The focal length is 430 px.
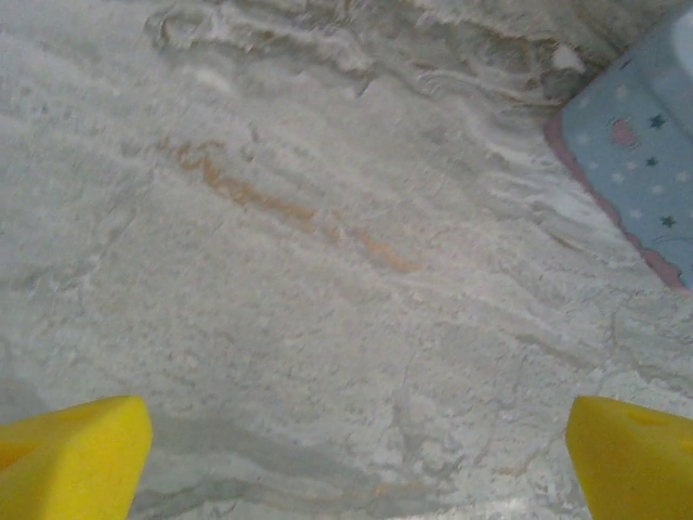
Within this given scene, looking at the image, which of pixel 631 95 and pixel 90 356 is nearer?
pixel 90 356

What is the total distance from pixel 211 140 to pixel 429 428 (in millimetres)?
154

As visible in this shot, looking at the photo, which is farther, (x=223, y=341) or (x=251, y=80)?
(x=251, y=80)

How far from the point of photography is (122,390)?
0.154m

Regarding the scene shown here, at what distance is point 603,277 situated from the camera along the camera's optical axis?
0.220 meters

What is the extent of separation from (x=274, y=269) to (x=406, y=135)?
0.303ft

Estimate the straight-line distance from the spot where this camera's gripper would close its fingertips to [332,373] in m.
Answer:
0.083

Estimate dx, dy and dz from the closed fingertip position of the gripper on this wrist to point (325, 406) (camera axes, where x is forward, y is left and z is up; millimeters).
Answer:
(78, 10, -25)

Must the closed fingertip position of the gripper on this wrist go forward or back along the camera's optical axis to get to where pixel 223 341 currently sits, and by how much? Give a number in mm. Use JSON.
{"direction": "forward", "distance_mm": 73}

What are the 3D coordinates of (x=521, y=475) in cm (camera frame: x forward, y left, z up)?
(18.6, -7.8, -9.5)

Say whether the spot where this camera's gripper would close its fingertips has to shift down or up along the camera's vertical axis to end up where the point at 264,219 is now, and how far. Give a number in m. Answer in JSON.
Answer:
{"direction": "up", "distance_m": 0.052}

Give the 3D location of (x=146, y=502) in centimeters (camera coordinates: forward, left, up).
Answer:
(14.9, 7.0, -8.6)

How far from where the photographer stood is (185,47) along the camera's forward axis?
7.37 inches

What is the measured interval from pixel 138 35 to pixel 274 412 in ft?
0.557

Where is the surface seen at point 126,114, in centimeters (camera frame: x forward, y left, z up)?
(17.4, 9.0, 6.0)

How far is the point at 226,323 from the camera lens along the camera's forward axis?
6.61 inches

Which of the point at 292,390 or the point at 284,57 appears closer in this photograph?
the point at 292,390

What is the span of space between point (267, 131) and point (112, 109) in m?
0.064

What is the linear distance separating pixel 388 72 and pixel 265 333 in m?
0.141

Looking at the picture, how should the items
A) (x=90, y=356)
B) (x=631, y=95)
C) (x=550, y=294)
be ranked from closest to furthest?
1. (x=90, y=356)
2. (x=631, y=95)
3. (x=550, y=294)

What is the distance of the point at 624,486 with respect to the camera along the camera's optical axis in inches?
2.95

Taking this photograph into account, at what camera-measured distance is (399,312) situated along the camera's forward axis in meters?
0.187

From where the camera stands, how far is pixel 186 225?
0.563 feet

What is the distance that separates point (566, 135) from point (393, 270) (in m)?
0.119

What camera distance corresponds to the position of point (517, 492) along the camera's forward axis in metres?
0.184

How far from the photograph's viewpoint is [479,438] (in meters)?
0.185

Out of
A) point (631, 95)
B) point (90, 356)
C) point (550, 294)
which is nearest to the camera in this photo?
point (90, 356)
